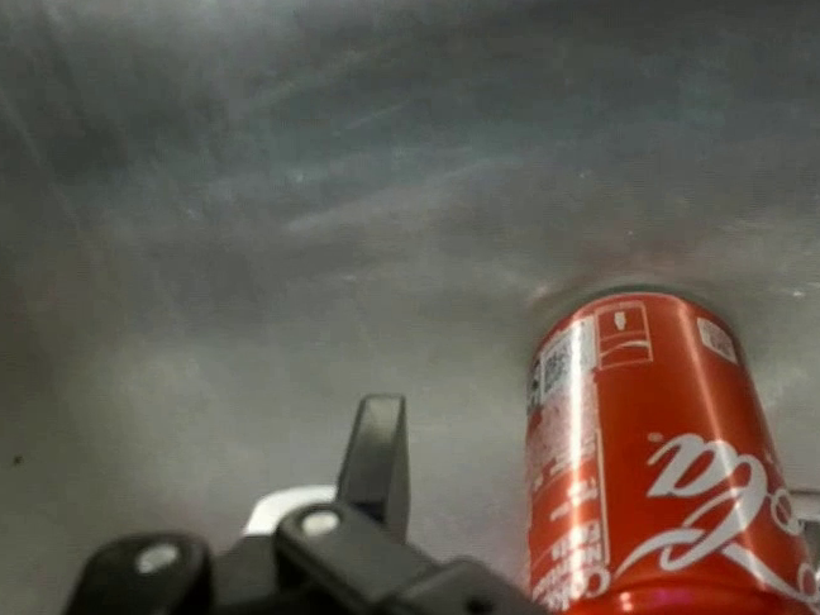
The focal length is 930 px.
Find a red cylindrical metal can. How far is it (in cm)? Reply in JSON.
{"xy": [666, 544], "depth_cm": 14.5}
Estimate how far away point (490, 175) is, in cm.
20.8
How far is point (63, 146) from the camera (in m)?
0.200
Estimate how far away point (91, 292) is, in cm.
21.5
